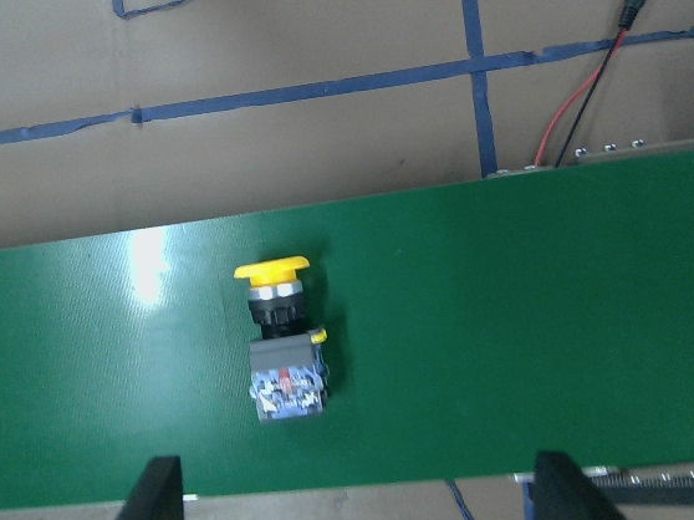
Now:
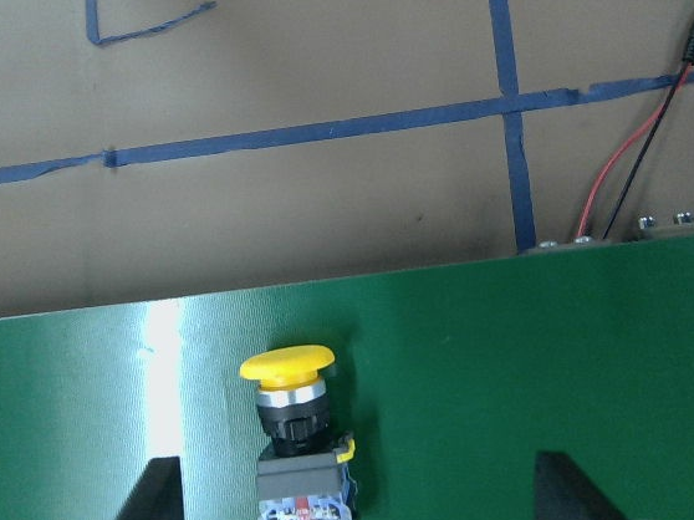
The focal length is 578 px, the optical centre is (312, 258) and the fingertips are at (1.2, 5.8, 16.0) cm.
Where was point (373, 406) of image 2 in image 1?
[341, 305]
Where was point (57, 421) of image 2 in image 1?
[84, 326]
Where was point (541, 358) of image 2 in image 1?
[486, 263]
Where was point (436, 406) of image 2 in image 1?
[393, 304]
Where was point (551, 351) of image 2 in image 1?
[495, 257]
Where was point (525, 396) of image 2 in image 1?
[469, 294]
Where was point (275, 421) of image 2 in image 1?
[263, 310]
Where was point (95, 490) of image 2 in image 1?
[114, 379]
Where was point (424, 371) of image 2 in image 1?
[384, 277]
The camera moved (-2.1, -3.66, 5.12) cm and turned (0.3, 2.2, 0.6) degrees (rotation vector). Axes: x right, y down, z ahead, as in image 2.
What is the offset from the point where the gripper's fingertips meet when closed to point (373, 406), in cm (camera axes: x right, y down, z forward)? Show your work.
Same point in image 1: (341, 305)
Lens distortion: small
With the camera's turn undone = (341, 305) rotated by (-0.3, -2.2, -0.6) degrees = (319, 308)
Disparity in y = 308 - 406 = -98 px
Pixels from centre = 308 - 258 = 50 px
Depth = (focal length * move down - pixels from centre * move ahead) / disparity = (578 * (-3.66) - 50 * 5.12) / (-98) = (-2115.48 - 256) / (-98) = -2371.48 / (-98) = 24.2 cm
Right of the camera = (x - centre x) * depth / focal length = (373 - 312) * 24.2 / 578 = 2.6 cm
Down from the camera = (y - centre y) * depth / focal length = (406 - 258) * 24.2 / 578 = 6.2 cm
Offset = (right, down, depth) - fingertips = (2.6, 6.2, 24.2) - (1.2, 5.8, 16.0) = (1.4, 0.4, 8.2) cm
Would closing now pinch that exact spot? no
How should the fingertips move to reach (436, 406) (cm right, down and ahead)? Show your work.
Same point in image 1: (393, 304)
Lens distortion: small
With the camera's turn undone = (393, 304) rotated by (-0.3, -2.2, -0.6) degrees = (371, 306)
Disparity in y = 306 - 406 = -100 px
Pixels from centre = 306 - 258 = 48 px
Depth = (focal length * move down - pixels from centre * move ahead) / disparity = (578 * (-3.66) - 48 * 5.12) / (-100) = (-2115.48 - 245.76) / (-100) = -2361.24 / (-100) = 23.6 cm
Right of the camera = (x - centre x) * depth / focal length = (436 - 312) * 23.6 / 578 = 5.1 cm
Down from the camera = (y - centre y) * depth / focal length = (406 - 258) * 23.6 / 578 = 6.0 cm
Offset = (right, down, depth) - fingertips = (5.1, 6.0, 23.6) - (1.2, 5.8, 16.0) = (3.9, 0.2, 7.6) cm
Would closing now pinch that exact spot? no
